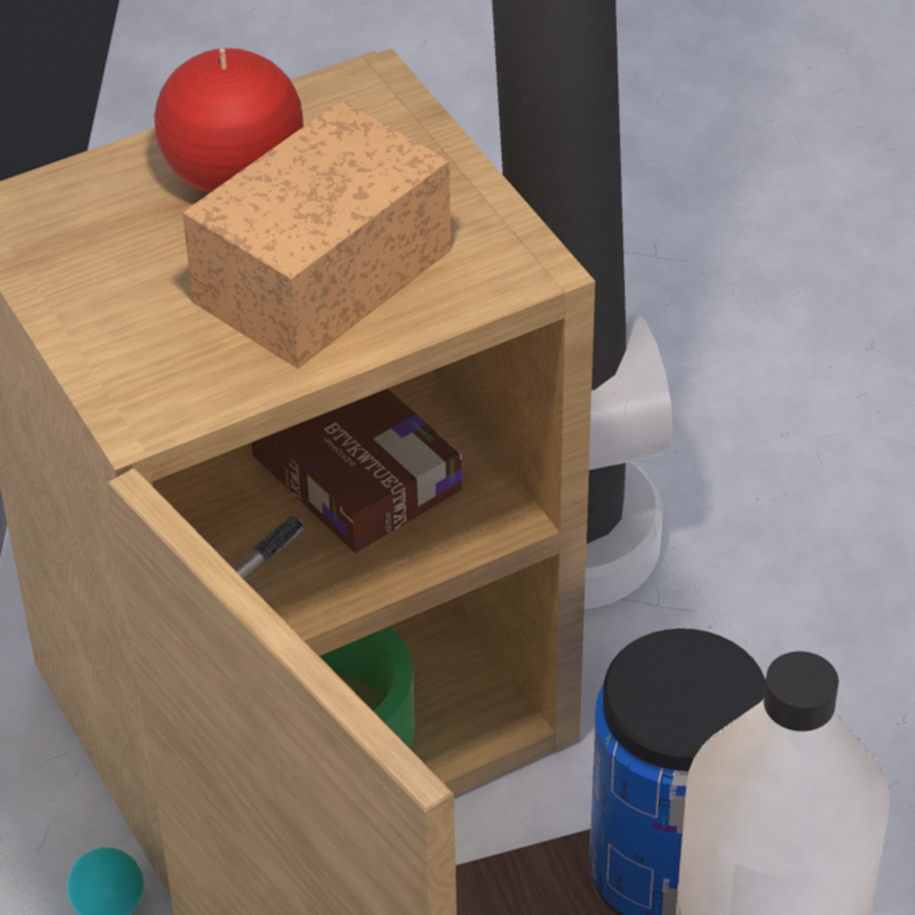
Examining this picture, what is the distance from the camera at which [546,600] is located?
1413 millimetres

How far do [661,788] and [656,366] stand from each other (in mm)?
264

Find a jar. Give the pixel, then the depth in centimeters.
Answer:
[656,755], 130.6 centimeters

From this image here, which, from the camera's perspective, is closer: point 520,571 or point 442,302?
point 442,302

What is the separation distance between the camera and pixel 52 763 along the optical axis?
1491mm

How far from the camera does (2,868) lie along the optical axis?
56.82 inches

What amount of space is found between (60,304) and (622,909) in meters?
0.44

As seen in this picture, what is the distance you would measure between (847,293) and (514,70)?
1.474ft

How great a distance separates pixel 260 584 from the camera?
4.390 feet

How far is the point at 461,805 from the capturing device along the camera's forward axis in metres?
1.47

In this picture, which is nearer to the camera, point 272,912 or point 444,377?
point 272,912

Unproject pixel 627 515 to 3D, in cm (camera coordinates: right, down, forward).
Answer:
(9.8, 3.3, 156.5)

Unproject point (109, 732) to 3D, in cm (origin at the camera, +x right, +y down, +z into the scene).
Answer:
(-18.0, 14.2, 140.7)

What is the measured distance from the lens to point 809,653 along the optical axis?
113.3cm

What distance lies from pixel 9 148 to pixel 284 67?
118.7 cm

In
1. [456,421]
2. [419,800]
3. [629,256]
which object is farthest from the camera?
[629,256]

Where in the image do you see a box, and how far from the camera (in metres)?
(318, 231), 1.189 metres

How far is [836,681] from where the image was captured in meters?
1.12

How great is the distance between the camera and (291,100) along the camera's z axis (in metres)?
1.26
